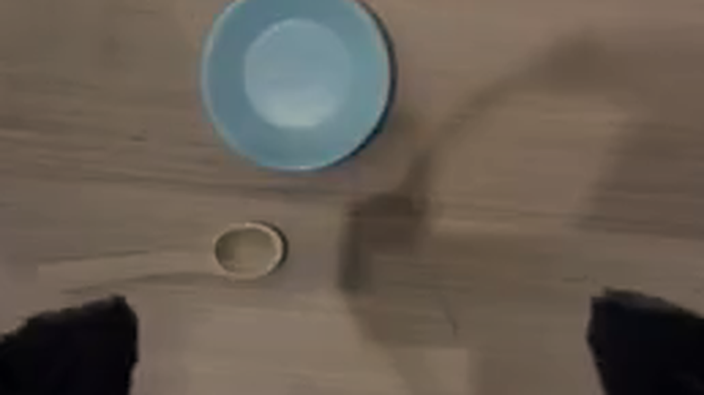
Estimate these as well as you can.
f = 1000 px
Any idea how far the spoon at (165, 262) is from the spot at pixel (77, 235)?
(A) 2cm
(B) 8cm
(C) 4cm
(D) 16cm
C
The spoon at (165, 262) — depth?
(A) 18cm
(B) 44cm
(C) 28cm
B
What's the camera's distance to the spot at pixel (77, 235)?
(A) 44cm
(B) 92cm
A
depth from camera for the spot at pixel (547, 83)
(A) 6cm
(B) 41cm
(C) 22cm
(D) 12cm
B
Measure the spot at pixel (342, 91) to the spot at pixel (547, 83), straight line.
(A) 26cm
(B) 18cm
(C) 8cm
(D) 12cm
C
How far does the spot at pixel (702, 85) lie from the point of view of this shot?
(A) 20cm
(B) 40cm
B
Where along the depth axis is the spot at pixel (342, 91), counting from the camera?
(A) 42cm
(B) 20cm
A
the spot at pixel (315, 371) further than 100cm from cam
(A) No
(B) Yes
A
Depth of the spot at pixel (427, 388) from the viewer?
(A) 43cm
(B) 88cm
A
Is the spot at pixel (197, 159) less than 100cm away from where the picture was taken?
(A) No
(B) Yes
B
